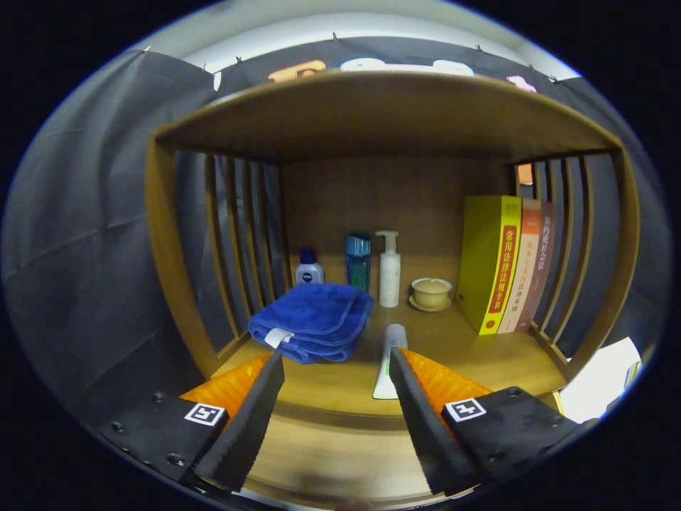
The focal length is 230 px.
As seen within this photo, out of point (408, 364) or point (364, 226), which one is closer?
point (408, 364)

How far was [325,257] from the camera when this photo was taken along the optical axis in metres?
0.58

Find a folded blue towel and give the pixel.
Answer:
(313, 321)

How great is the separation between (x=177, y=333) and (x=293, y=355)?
0.62 meters

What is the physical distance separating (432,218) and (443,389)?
1.518 feet

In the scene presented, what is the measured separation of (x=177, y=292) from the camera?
0.718 feet

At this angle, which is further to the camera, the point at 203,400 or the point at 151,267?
the point at 151,267

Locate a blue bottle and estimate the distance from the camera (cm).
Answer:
(359, 260), 52.0 cm

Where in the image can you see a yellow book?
[489,263]

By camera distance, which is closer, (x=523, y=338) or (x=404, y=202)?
(x=523, y=338)

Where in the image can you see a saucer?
(431, 306)

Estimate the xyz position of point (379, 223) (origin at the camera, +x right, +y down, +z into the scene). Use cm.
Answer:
(9.0, -8.3, 52.2)

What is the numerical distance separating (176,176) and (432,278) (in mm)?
953

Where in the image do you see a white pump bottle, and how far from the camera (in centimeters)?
(389,270), 49.8 centimeters

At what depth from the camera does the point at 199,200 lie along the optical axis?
2.645 ft

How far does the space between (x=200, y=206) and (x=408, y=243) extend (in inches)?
32.02

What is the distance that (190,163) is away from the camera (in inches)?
28.87

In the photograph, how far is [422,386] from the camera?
0.09 meters

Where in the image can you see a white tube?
(394, 340)

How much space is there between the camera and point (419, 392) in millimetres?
84

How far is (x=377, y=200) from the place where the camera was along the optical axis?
508 mm

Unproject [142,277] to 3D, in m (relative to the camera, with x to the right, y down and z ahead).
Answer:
(-0.621, 0.071, 0.527)

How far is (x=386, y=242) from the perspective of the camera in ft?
1.67
